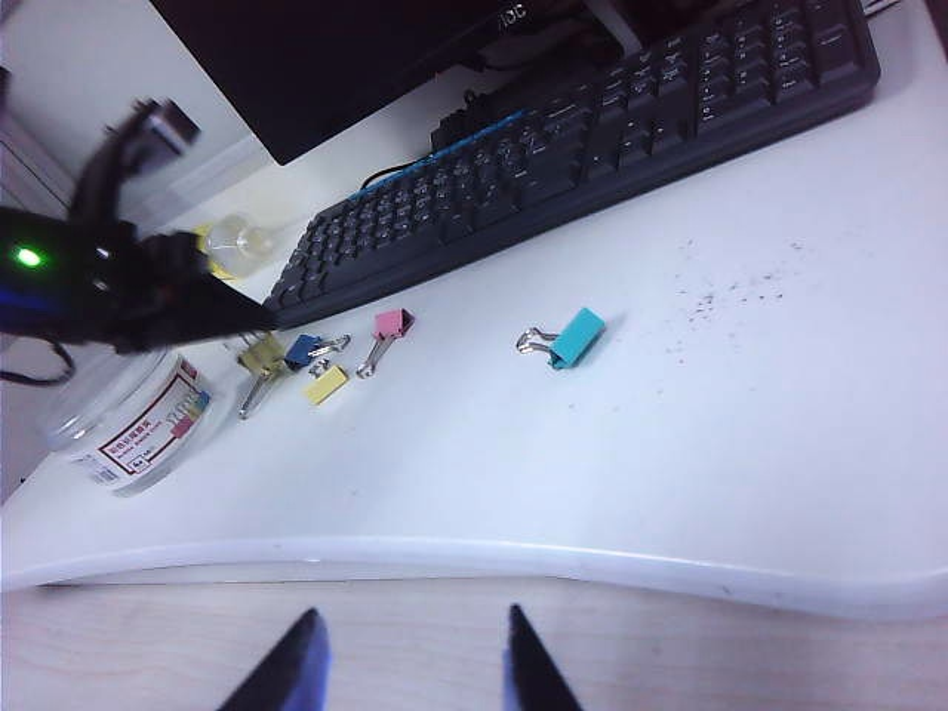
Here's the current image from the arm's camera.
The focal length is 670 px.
(1) If a tape measure were stretched from the blue clip at x=568, y=347 to the yellow clip at x=334, y=378, which way would it unroll in the image, right or left?
Solution: left
(2) To close the gap between the jar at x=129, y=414 and the blue clip at x=568, y=347 by moving only the blue clip at x=568, y=347, which way should the arm slide it in the image, right or left?
Solution: left
(3) After turning the printed photo 180 degrees, which side of the jar is the yellow clip at x=334, y=378 on, left or right?
Solution: left
